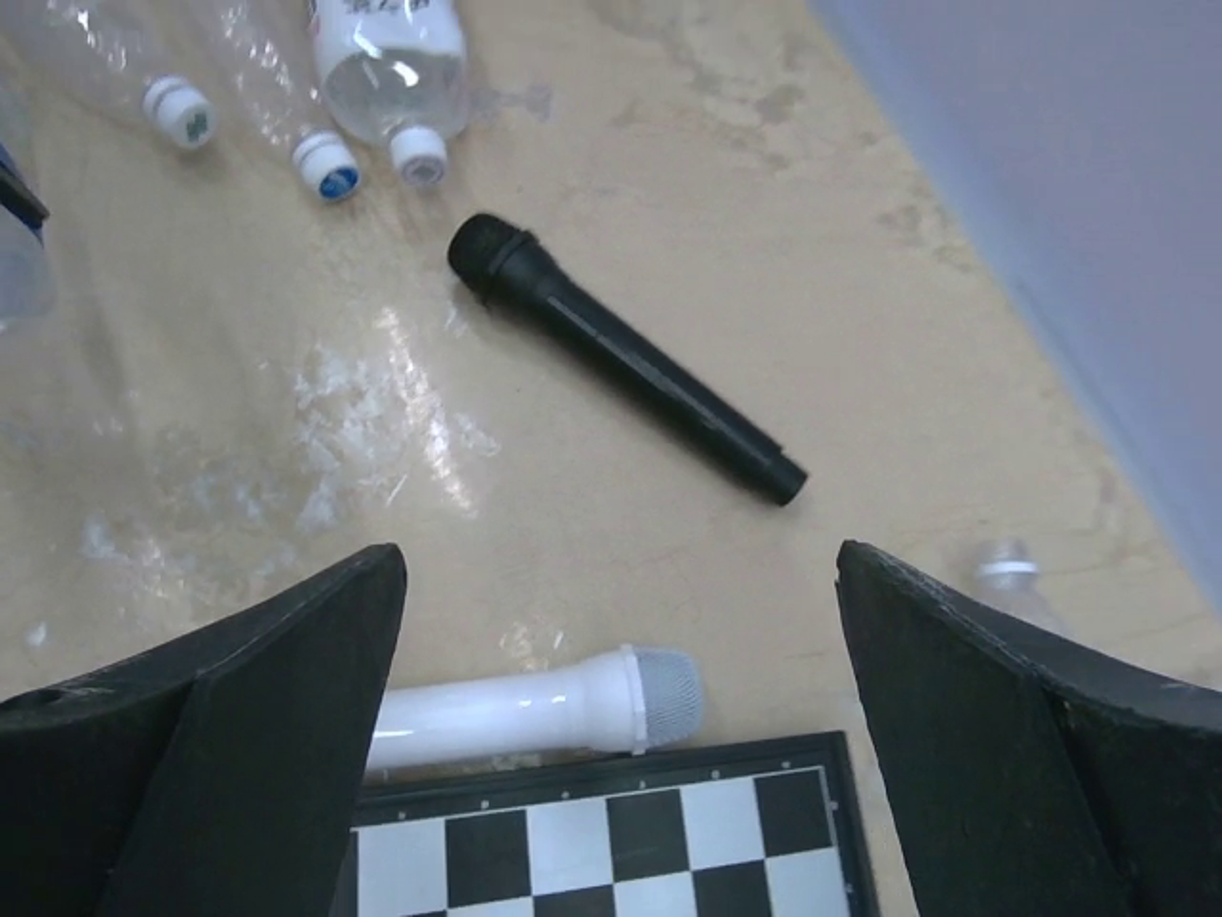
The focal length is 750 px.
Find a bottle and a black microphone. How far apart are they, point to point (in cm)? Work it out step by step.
Bottle: at (388, 56), depth ≈ 40.0 cm
Black microphone: at (499, 258), depth ≈ 39.5 cm
Difference in the image plane ≈ 12.7 cm
Depth difference = 40.0 - 39.5 = 0.5 cm
Distance = √(difference in the image plane² + depth difference²) = √(12.7² + 0.5²) = 12.7 cm
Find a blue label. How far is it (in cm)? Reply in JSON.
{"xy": [340, 182], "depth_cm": 42.3}
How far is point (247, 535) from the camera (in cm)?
36.8
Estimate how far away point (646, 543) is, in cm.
40.6
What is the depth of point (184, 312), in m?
0.40
